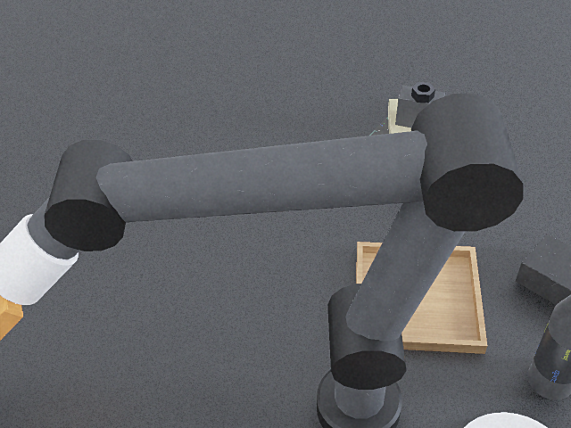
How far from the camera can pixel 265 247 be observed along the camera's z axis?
1151mm

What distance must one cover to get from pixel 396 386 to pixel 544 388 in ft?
0.628

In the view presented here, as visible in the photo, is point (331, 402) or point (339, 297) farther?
point (331, 402)

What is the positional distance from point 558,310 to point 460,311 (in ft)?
0.640

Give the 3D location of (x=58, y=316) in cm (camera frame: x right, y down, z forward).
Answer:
(-32.5, 14.6, 107.1)

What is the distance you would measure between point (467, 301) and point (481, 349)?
84 millimetres

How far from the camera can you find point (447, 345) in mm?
1007

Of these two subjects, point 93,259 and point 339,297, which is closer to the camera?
point 339,297

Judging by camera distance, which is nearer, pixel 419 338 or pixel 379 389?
pixel 379 389

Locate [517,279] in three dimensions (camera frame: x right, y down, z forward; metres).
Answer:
(0.338, 0.096, 1.091)

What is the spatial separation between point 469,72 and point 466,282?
0.515 m

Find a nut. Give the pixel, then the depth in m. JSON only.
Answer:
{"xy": [423, 92], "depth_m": 1.217}

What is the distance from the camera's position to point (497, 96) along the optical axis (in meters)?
1.388

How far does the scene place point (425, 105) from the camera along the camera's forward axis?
1205 millimetres

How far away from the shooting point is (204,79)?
144.1cm

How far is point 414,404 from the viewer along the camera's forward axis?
966mm

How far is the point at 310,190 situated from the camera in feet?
2.197

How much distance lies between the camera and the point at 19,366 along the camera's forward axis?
1.015 metres
